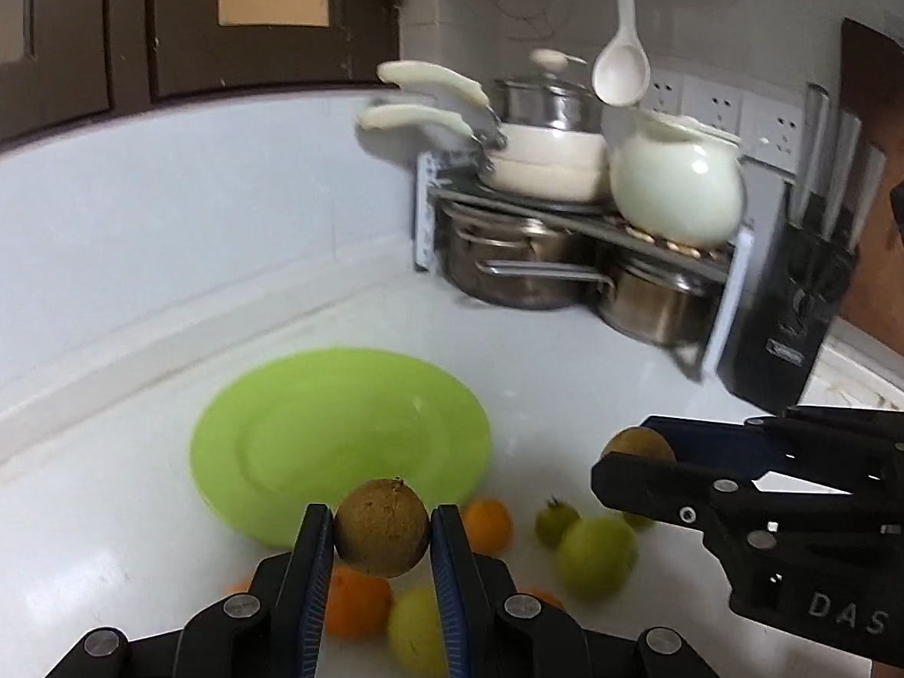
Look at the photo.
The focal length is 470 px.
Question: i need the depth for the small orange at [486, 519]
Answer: I'd estimate 10.4 inches.

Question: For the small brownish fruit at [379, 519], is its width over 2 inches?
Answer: No.

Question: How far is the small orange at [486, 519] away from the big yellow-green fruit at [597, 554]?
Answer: Around 2.7 inches.

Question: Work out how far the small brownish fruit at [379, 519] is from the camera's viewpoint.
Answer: It's about 4.5 inches away.

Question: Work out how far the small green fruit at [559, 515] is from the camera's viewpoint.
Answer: It's 10.5 inches away.

